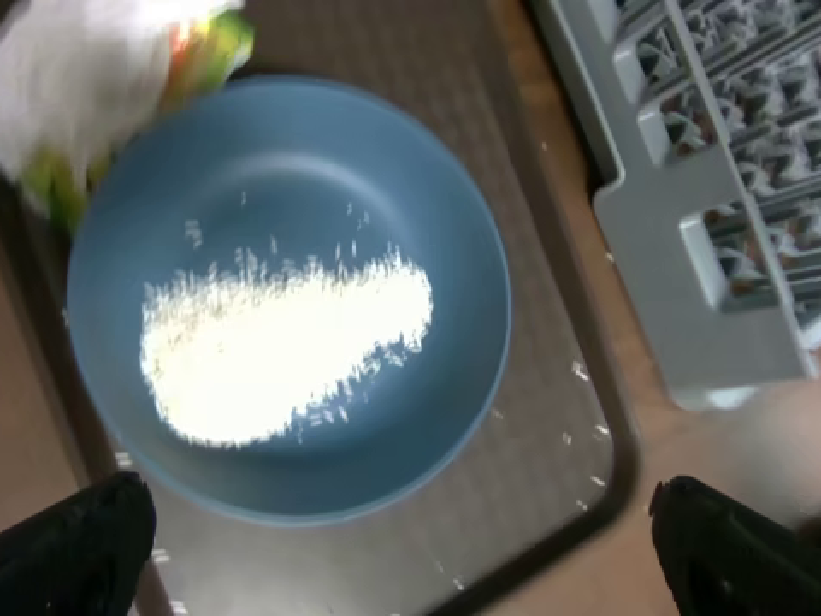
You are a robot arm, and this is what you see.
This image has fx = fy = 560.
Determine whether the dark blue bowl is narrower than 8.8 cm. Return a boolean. False
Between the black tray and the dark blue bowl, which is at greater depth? The black tray
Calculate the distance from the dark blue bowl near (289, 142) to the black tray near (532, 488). Around 24.5 cm
